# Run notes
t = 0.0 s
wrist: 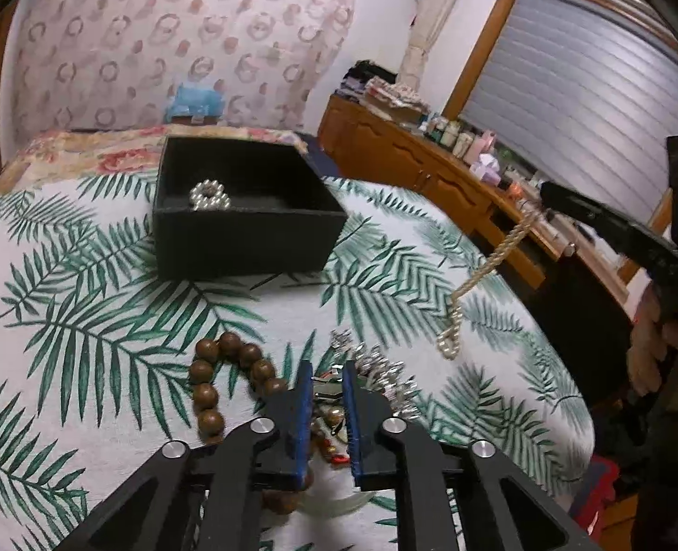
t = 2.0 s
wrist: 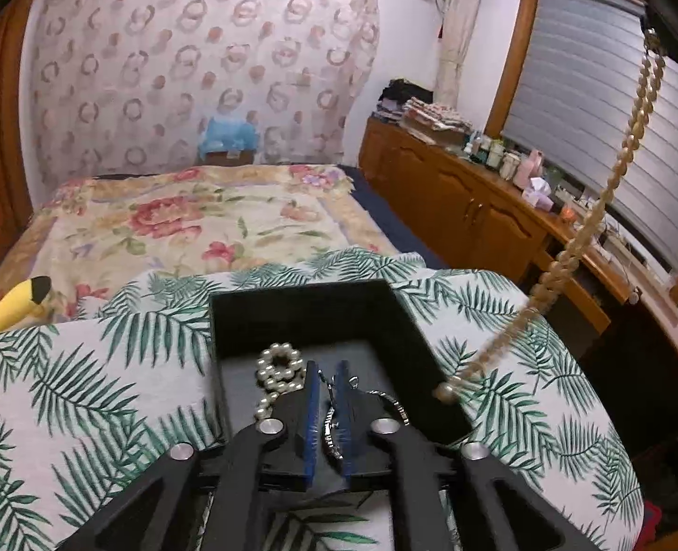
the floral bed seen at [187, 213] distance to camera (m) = 0.851
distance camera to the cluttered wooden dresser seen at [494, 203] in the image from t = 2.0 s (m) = 1.196
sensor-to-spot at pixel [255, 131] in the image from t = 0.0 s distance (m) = 1.269
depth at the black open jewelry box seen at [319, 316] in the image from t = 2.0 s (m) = 0.206
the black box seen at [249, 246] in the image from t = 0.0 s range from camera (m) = 0.179
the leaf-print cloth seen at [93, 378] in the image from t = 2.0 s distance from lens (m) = 0.146
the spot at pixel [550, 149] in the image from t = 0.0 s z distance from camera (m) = 1.199
